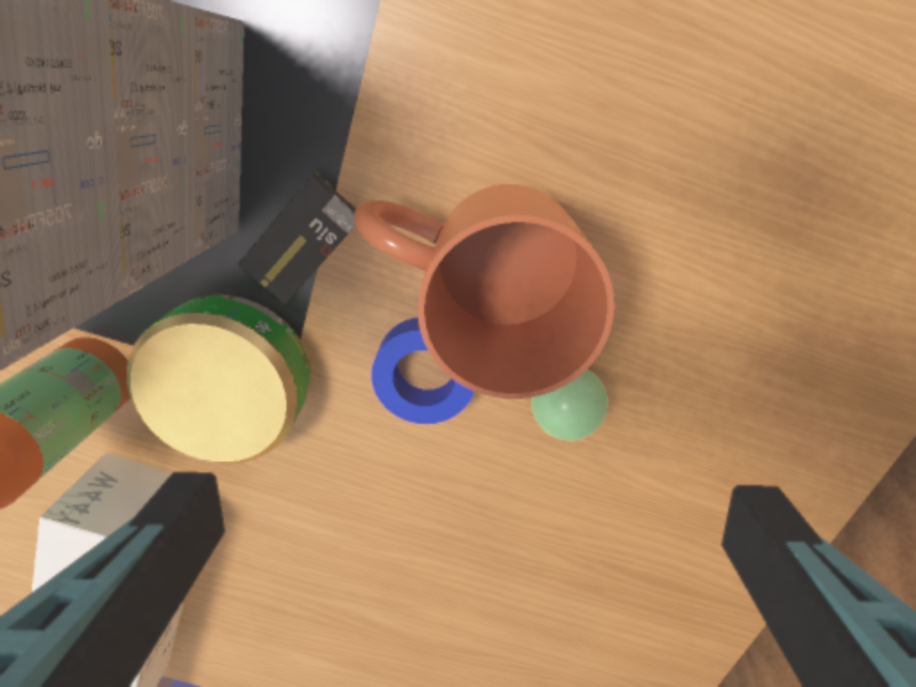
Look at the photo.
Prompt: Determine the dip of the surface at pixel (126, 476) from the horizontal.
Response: 90°

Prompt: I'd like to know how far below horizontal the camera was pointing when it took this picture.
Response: 66°

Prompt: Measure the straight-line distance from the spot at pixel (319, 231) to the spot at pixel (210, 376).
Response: 8.8 centimeters

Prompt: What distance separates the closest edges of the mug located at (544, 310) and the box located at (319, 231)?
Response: 1.9 centimeters

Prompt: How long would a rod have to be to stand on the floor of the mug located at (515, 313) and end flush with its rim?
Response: 7.2 centimeters

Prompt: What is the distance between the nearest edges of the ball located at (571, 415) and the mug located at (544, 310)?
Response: 2.3 centimeters

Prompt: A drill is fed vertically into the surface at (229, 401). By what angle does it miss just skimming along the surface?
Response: 90°

